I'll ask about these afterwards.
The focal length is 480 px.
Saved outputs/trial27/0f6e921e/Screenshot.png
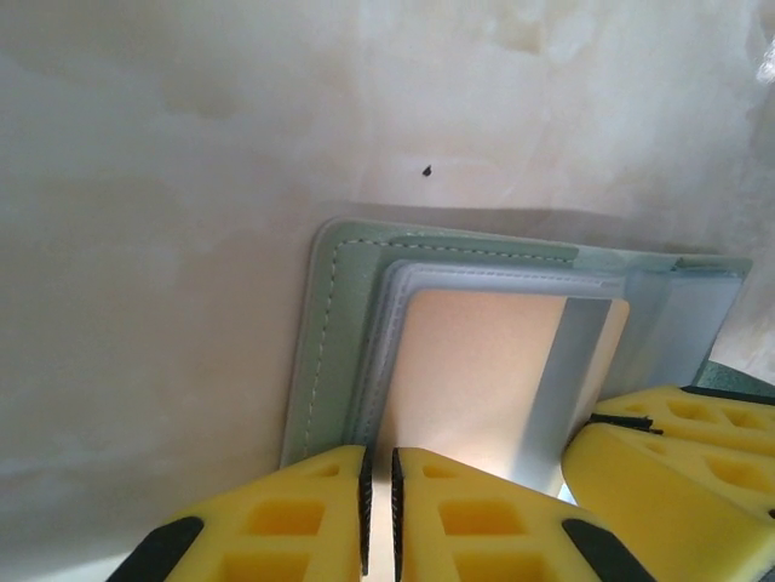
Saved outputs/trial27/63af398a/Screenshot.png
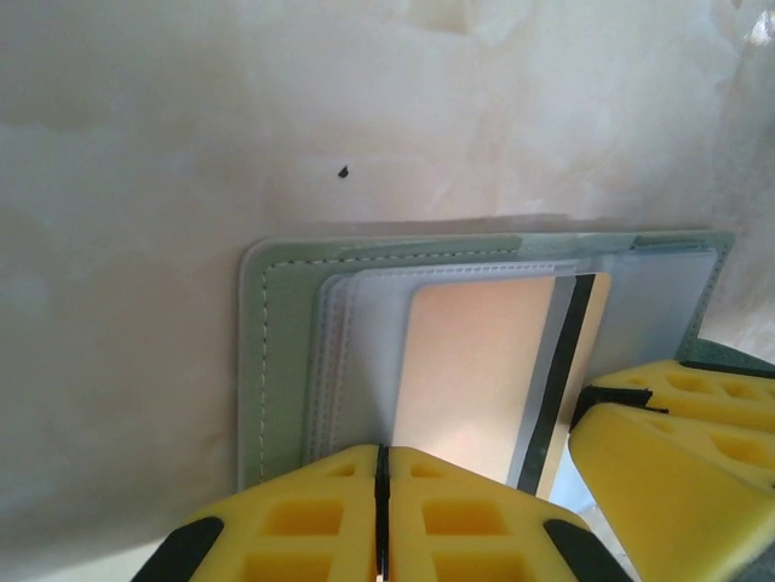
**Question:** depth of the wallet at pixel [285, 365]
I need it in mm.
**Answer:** 79

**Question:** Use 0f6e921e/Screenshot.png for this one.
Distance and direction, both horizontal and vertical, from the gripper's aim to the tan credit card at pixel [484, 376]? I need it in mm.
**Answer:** right: 21 and up: 12

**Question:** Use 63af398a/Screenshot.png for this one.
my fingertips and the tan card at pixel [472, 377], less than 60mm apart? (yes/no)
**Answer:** yes

